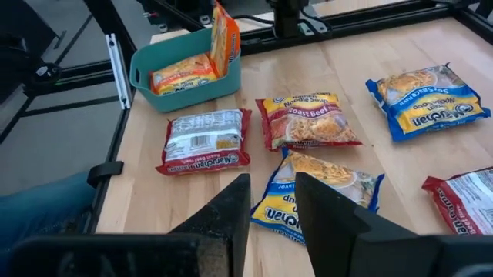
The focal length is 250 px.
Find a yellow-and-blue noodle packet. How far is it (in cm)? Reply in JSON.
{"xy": [428, 102], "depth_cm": 36.7}
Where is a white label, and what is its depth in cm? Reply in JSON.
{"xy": [206, 133], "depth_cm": 38.2}
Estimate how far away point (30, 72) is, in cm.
56.4
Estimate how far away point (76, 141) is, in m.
1.717
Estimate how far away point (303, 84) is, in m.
0.480
